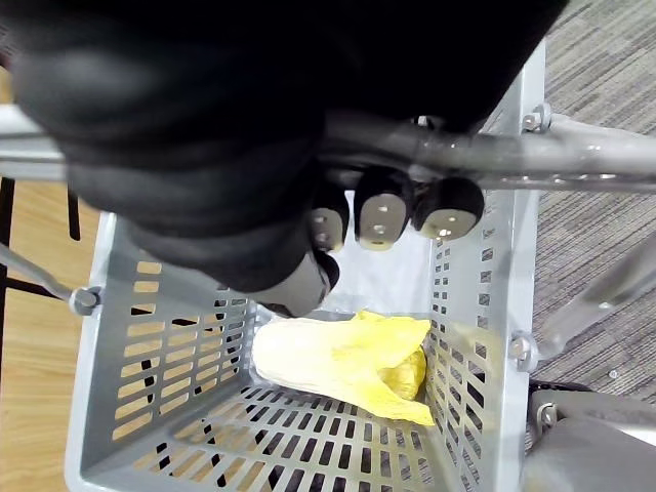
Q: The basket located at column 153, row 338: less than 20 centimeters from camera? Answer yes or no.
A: no
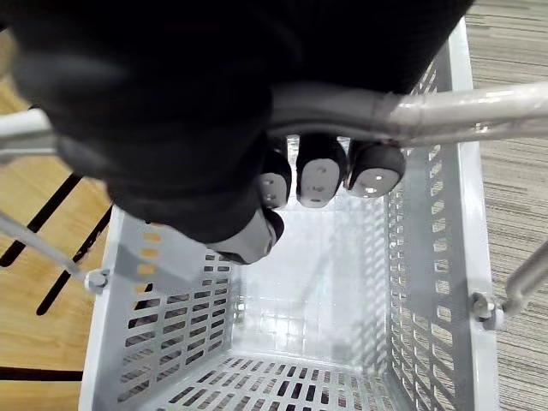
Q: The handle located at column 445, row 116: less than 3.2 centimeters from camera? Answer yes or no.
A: no
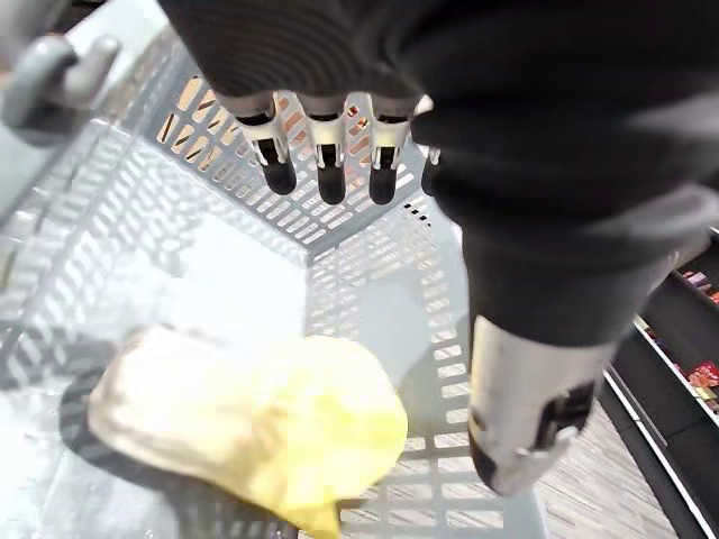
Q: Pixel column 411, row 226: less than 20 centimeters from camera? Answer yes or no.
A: no
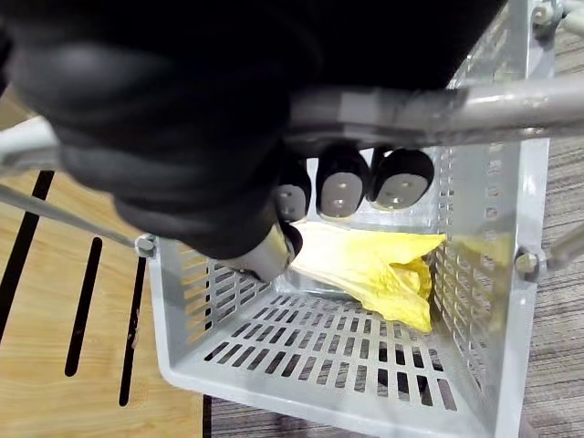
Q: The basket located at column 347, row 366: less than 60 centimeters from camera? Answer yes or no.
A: yes
